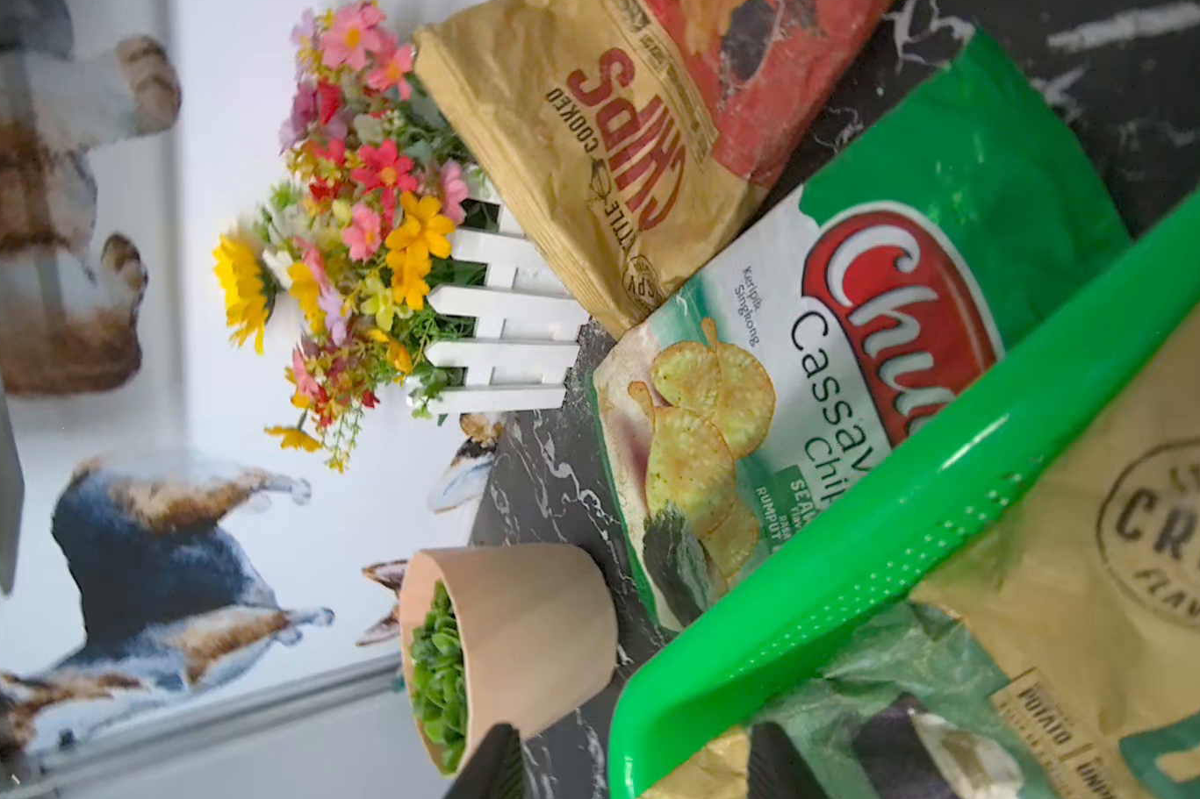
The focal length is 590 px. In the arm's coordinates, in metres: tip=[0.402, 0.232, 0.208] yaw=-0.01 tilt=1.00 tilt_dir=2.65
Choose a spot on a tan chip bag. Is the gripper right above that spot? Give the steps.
Tan chip bag: pixel (628, 88)
Spot straight below the gripper: (965, 607)
Offset right in the picture ~ -0.237 m
Offset up in the picture ~ 0.225 m
Picture right, in the arm's axes = (cos(yaw), sin(yaw)) = (cos(-0.01), sin(-0.01)) = (1.000, -0.010)
Picture up, in the arm's axes = (-sin(yaw), cos(yaw)) = (0.010, 1.000)
Move = offset right * picture right + offset up * picture up = -0.237 * (1.000, -0.010) + 0.225 * (0.010, 1.000) = (-0.235, 0.227) m
New position = tip + move = (0.402, 0.232) + (-0.235, 0.227) = (0.167, 0.459) m
Distance to move = sqrt((-0.235)**2 + 0.227**2) = 0.327 m
Lined up (within 0.02 m)? 0.327 >= 0.02, so no
